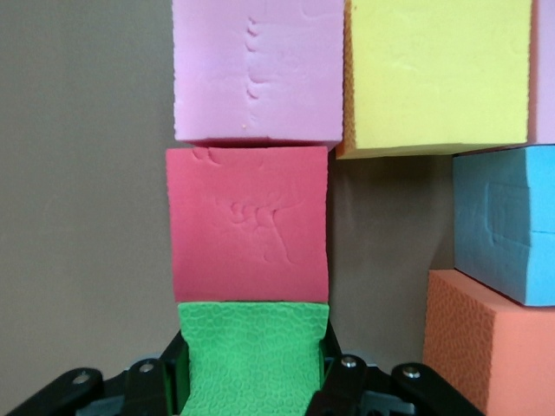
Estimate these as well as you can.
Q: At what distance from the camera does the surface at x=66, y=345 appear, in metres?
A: I'd say 0.198 metres.
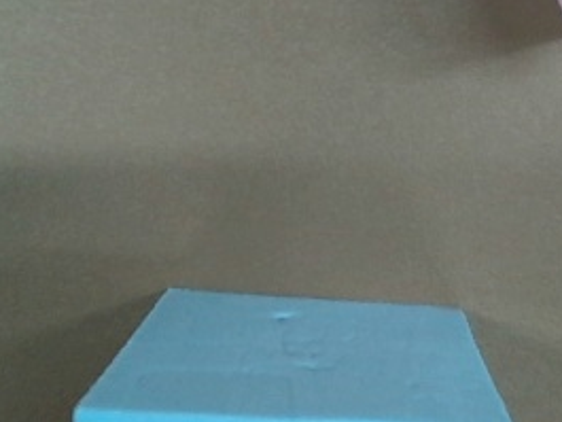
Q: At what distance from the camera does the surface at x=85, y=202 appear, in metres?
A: I'd say 0.171 metres.
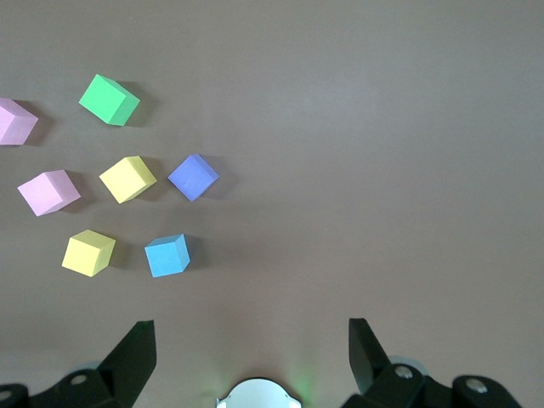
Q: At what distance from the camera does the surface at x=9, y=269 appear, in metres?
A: I'd say 0.686 metres.
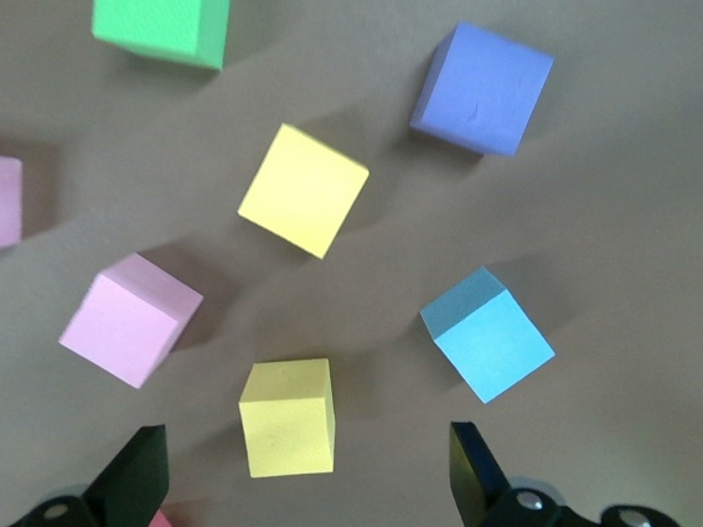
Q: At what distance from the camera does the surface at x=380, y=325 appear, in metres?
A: I'd say 0.382 metres.
